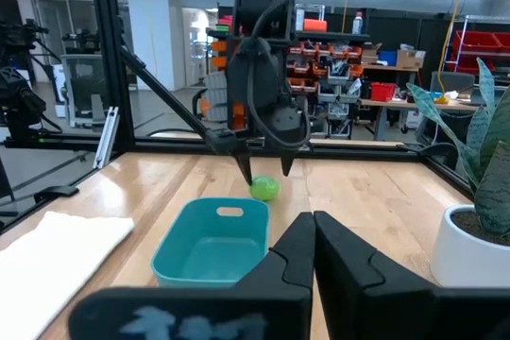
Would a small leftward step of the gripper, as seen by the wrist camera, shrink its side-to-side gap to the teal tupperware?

yes

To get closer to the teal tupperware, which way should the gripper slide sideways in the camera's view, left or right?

left

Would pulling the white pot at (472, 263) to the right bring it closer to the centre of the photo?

no

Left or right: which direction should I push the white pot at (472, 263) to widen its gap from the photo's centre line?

right

